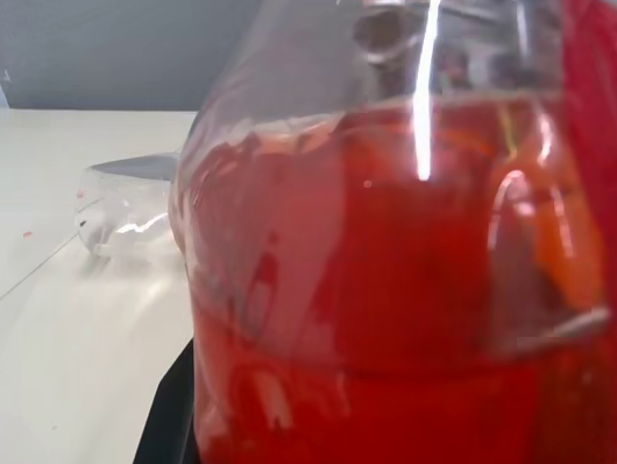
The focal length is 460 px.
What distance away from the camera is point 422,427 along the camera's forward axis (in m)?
0.063

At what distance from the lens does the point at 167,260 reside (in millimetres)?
290

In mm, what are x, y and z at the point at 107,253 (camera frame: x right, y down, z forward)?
(-126, 14, 283)

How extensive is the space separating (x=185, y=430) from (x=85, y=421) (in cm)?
16.2

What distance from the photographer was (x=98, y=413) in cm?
19.4

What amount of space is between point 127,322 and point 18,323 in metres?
0.064

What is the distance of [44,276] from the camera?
28.5 cm

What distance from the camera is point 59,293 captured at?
27.0 cm

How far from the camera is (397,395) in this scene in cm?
6.4

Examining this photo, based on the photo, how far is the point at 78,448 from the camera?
18.0 centimetres

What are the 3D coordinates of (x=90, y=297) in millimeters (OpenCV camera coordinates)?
(-129, 39, 266)

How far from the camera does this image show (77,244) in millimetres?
315

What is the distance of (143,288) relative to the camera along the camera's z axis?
27.0cm

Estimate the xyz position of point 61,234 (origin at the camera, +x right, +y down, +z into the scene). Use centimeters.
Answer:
(-18.0, 0.2, 32.7)
